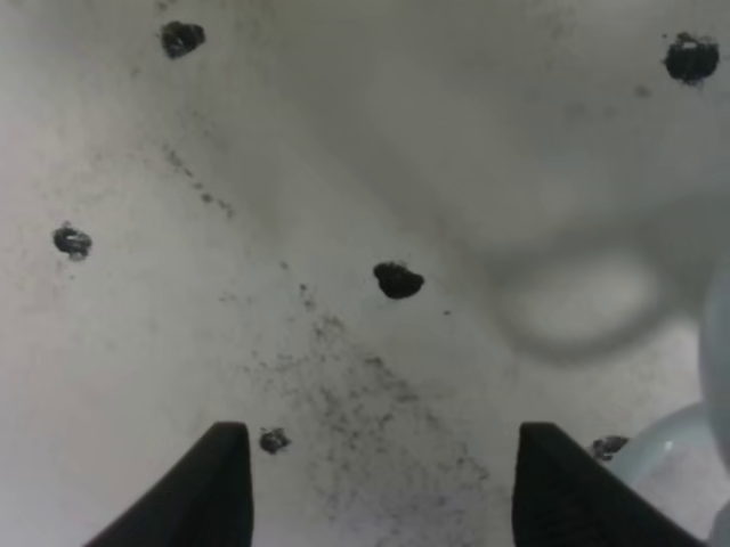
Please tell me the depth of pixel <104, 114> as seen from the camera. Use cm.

17.6 centimeters

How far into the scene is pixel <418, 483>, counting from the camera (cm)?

18.8 centimeters

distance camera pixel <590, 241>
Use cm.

15.5 centimeters

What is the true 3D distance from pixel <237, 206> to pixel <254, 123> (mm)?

22 millimeters

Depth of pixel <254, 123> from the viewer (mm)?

167 millimeters

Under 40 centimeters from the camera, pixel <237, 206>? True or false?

True

